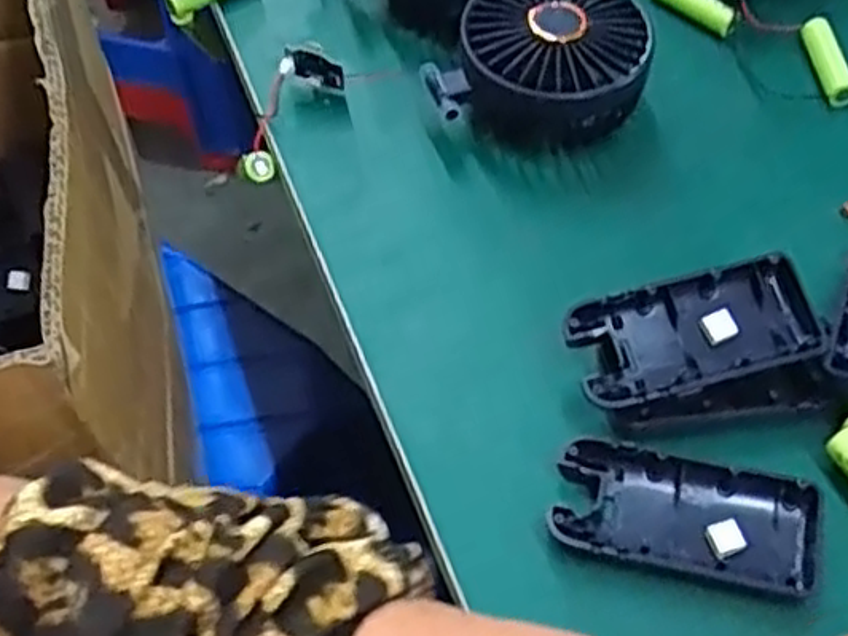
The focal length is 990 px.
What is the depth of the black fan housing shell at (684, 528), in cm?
35.6
